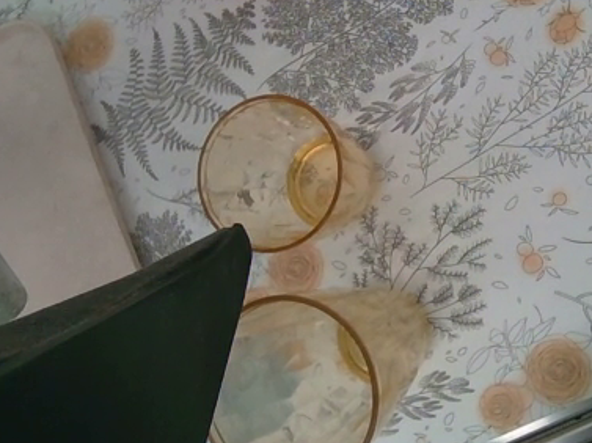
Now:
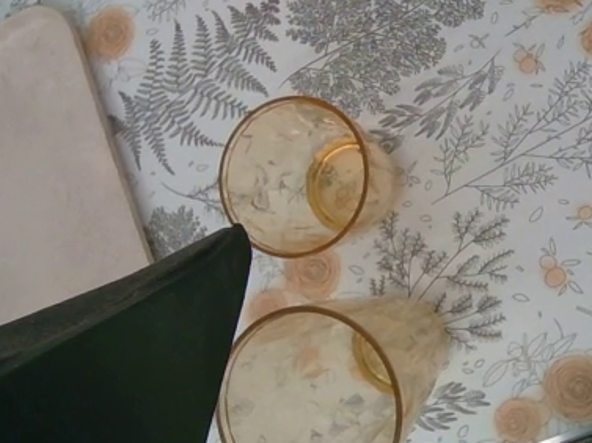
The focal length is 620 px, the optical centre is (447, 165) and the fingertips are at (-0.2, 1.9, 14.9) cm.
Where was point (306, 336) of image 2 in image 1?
[291, 329]
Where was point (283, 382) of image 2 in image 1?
[268, 373]
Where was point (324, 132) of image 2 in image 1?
[302, 131]
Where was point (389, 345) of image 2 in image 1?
[367, 332]
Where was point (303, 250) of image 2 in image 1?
[282, 245]
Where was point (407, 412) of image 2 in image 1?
[384, 397]
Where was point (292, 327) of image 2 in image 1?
[276, 319]
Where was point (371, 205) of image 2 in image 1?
[346, 197]
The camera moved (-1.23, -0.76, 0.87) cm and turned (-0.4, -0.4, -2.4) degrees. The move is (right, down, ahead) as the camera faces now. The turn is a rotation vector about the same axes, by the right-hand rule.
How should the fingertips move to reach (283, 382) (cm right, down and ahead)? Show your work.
Same point in image 1: (268, 373)
Lens distortion: small
Corrected for the turn = (268, 373) rotated by (0.4, 0.4, 2.4) degrees = (265, 360)
Shift in y = 360 - 382 = -22 px
Pixels from centre = 360 - 165 = 195 px
Depth = (focal length * move down - pixels from centre * move ahead) / shift = (620 * (-0.76) - 195 * 0.87) / (-22) = (-471.2 - 169.65) / (-22) = -640.85 / (-22) = 29.1 cm
Right of the camera ~ -7.8 cm
Down from the camera ~ 10.3 cm
Offset = (right, down, depth) - fingertips = (-7.8, 10.3, 29.1) - (-0.2, 1.9, 14.9) = (-7.6, 8.4, 14.2) cm
Would closing now pinch that exact spot? no
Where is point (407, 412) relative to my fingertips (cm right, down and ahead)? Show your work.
Same point in image 1: (384, 397)
Lens distortion: small
Corrected for the turn = (384, 397) rotated by (0.4, 0.4, 2.4) degrees = (379, 389)
Shift in x = 379 - 407 = -28 px
Pixels from centre = 379 - 447 = -68 px
Depth = (focal length * move right - pixels from centre * move ahead) / shift = (620 * (-1.23) - (-68) * 0.87) / (-28) = (-762.6 - (-59.16)) / (-28) = -703.44 / (-28) = 25.1 cm
Right of the camera = (x - centre x) * depth / focal length = (407 - 447) * 25.1 / 620 = -1.6 cm
Down from the camera = (y - centre y) * depth / focal length = (412 - 165) * 25.1 / 620 = 10.0 cm
Offset = (right, down, depth) - fingertips = (-1.6, 10.0, 25.1) - (-0.2, 1.9, 14.9) = (-1.4, 8.1, 10.2) cm
Would closing now pinch that exact spot? no
